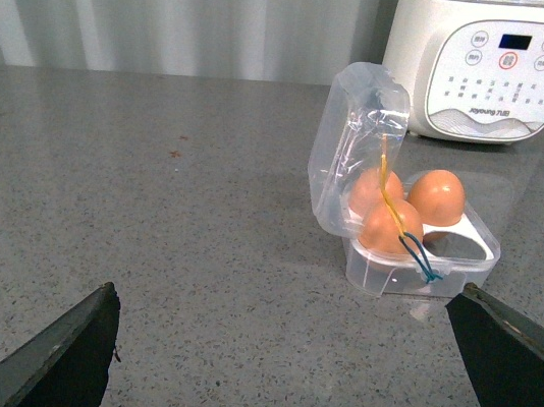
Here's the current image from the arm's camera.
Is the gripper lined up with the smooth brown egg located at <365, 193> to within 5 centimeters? no
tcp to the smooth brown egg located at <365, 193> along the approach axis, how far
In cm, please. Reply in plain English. It's 14.6 centimeters.
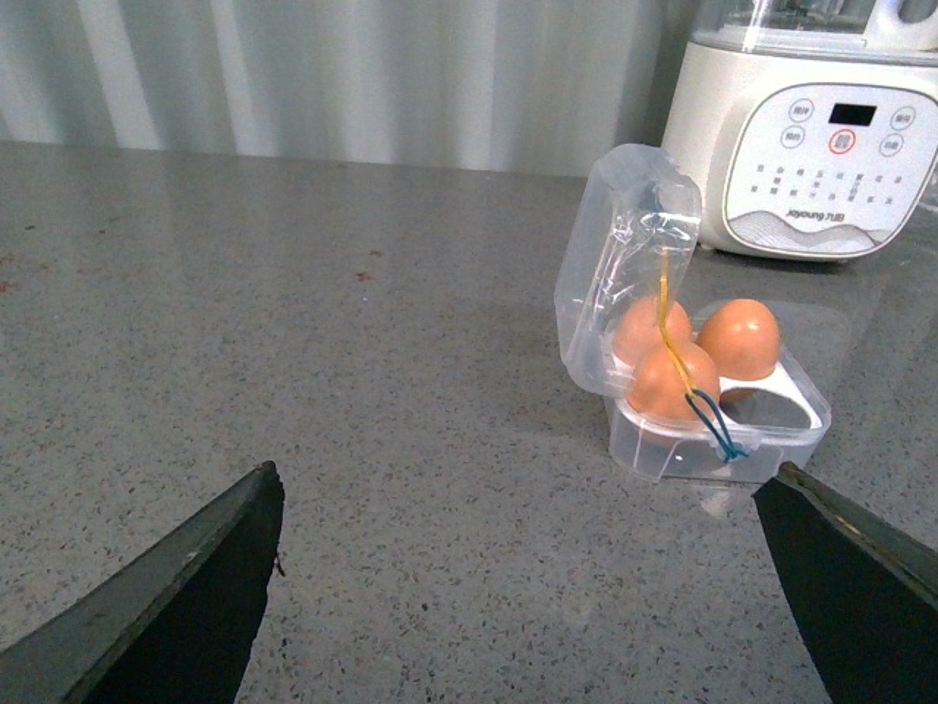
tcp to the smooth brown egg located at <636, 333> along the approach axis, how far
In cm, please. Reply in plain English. It's 14.6 centimeters.
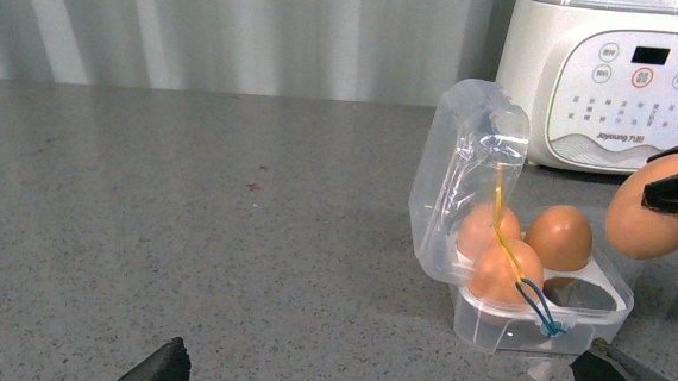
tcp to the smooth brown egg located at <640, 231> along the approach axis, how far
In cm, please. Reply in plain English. It's 14.0 centimeters.
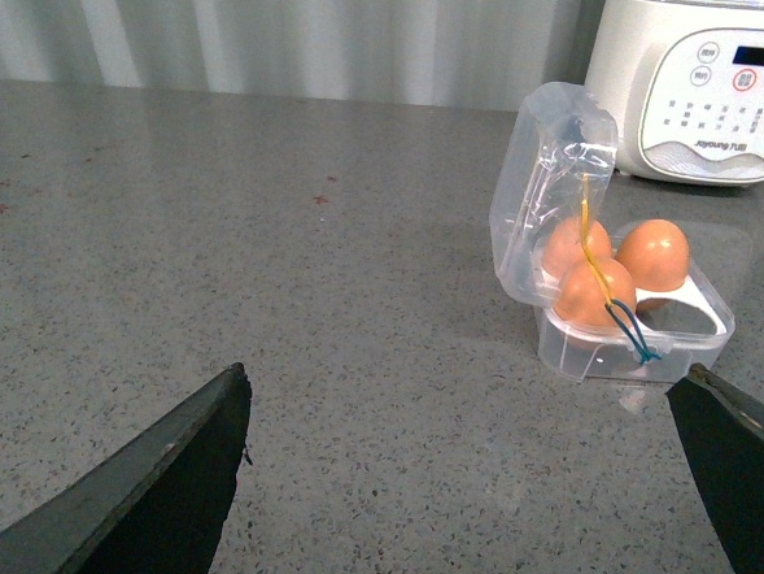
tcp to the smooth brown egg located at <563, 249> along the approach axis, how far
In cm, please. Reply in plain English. It's 14.5 centimeters.
